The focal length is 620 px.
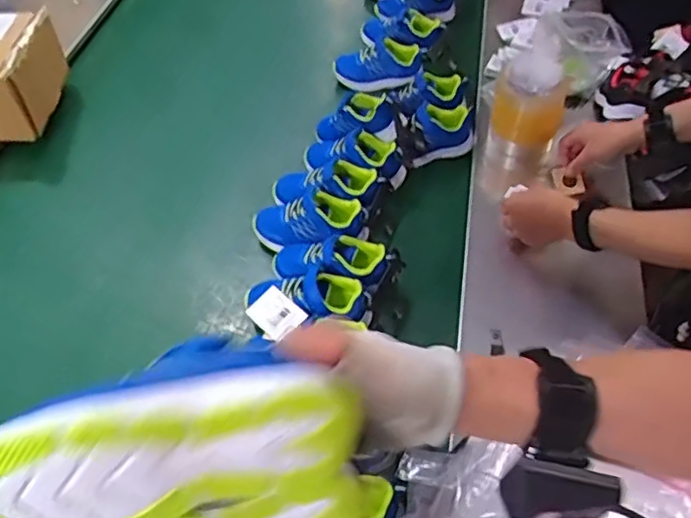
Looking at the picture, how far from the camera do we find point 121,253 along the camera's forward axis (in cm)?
91.1

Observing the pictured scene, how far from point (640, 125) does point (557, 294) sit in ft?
0.977

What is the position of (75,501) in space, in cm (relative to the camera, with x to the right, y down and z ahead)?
(-11.4, 10.2, 27.0)

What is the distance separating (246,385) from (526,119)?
778mm

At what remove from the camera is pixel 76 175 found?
1014mm

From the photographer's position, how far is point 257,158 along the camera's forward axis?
3.675 ft

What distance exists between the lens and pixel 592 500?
14.20 inches

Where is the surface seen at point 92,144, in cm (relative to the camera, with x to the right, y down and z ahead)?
(-42.2, -19.2, 106.7)

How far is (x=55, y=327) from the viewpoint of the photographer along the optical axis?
32.68 inches

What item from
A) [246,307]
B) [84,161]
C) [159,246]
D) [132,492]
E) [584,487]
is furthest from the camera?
[84,161]

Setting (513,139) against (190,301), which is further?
(513,139)

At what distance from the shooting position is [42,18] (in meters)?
1.051

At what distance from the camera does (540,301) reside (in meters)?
0.998

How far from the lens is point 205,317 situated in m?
0.851

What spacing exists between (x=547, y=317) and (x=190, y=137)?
0.684 meters

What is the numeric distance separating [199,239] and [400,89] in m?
0.436

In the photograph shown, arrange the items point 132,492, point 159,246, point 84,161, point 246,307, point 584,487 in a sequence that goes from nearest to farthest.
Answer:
point 132,492, point 584,487, point 246,307, point 159,246, point 84,161

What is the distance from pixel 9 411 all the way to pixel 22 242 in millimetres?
292

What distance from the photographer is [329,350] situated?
1.031 ft

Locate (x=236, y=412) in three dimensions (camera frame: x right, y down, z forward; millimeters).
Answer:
(-47, 67, 272)

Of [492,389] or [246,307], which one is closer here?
[492,389]

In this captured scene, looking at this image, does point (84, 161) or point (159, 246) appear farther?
point (84, 161)

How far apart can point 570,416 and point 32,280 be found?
2.562ft
